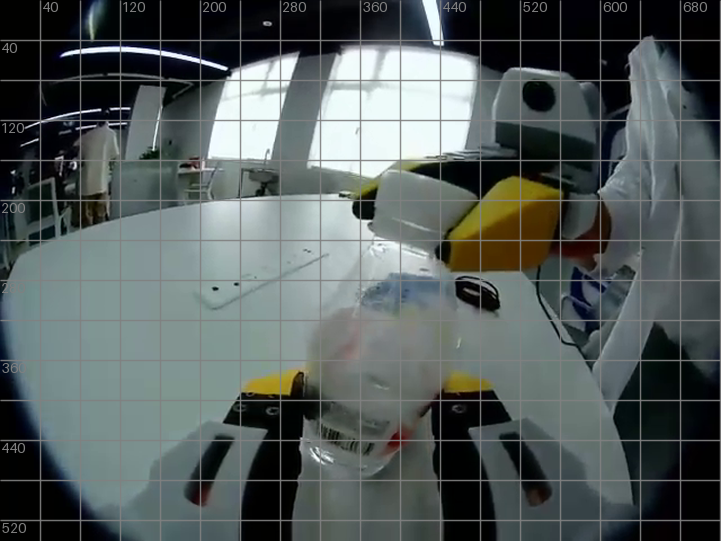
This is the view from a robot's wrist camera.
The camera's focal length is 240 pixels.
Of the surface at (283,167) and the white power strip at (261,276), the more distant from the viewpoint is the surface at (283,167).
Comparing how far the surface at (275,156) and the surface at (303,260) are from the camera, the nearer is the surface at (303,260).
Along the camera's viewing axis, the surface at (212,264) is 33.1 centimetres out.
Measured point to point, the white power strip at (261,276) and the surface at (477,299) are 37.5 centimetres apart.
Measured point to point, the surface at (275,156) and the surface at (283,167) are 23.1 centimetres apart.
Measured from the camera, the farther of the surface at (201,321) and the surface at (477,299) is the surface at (477,299).
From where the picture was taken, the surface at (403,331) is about 7.3 centimetres away.
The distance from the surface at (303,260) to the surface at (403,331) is 37.8 centimetres.
